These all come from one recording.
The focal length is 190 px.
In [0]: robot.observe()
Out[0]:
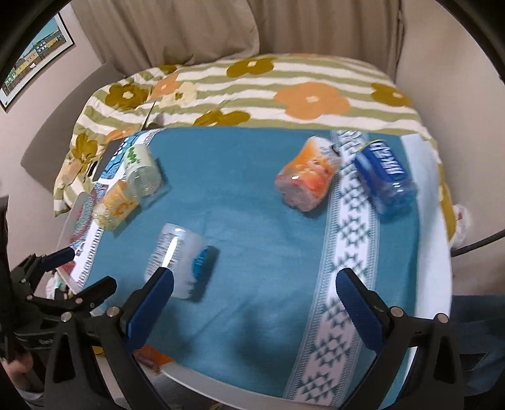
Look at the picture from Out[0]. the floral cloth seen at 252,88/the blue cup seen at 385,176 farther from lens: The floral cloth.
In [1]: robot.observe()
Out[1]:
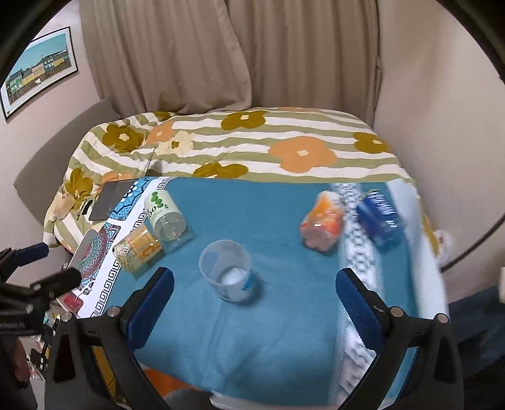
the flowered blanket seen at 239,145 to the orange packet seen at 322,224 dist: 28.2 inches.
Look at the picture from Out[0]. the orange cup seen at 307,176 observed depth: 8.0 inches.
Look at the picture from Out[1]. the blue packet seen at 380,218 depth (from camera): 10.3 inches.
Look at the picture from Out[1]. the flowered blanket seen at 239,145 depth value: 34.4 inches.
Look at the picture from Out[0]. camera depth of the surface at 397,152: 10.2 inches.
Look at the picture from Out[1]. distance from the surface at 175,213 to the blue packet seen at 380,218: 13.4 inches.
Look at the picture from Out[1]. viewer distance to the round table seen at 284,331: 8.8 inches.
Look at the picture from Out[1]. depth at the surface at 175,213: 12.3 inches.
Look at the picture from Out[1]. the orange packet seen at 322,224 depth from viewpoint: 10.4 inches.
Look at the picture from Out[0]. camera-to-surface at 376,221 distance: 8.7 inches.
